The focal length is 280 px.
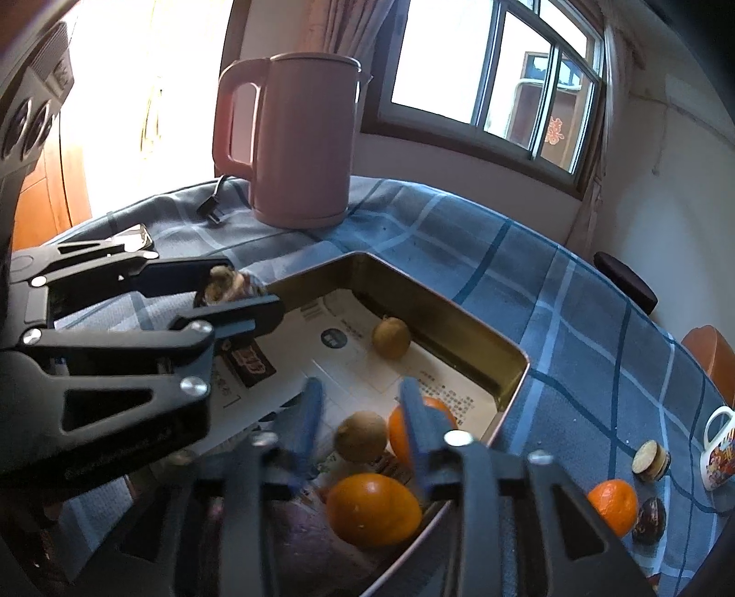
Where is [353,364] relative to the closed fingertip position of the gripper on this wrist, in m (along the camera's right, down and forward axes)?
(-0.004, -0.003, 0.055)

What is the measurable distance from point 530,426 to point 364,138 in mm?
1107

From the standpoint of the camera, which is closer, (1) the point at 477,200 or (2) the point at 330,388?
(2) the point at 330,388

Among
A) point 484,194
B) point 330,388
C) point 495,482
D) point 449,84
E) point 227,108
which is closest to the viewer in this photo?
point 495,482

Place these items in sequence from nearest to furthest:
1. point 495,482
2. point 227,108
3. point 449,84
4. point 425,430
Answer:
point 495,482 → point 425,430 → point 227,108 → point 449,84

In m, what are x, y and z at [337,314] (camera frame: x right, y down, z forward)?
(-0.016, 0.000, 0.217)

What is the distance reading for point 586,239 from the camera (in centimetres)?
162.7

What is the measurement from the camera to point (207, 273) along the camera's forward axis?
5.00 inches

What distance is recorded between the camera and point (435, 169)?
3.724 ft

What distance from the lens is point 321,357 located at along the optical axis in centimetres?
18.5

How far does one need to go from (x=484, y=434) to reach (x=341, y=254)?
0.218 metres

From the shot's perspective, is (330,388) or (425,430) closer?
(425,430)

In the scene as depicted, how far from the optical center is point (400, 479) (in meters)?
0.127

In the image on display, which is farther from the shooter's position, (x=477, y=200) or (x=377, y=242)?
(x=477, y=200)

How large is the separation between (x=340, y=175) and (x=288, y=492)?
349 mm

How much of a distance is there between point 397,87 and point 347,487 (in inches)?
51.79

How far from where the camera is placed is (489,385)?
0.177 m

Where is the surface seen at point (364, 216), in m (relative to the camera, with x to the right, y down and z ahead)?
(0.008, -0.135, 0.373)

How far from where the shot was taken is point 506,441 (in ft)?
0.488

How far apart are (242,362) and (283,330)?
3.9cm

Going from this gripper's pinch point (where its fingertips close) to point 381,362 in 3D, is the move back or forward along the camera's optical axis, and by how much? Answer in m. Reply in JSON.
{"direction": "forward", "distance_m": 0.060}

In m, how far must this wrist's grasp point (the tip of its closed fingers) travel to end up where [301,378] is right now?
0.053

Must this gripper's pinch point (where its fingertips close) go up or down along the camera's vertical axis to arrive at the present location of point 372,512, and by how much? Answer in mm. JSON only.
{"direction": "down", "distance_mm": 39}

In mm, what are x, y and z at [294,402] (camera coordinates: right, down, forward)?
(-37, 51, 154)

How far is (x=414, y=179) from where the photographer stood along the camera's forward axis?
113.9cm

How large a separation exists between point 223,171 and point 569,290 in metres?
0.460

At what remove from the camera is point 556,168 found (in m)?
1.397
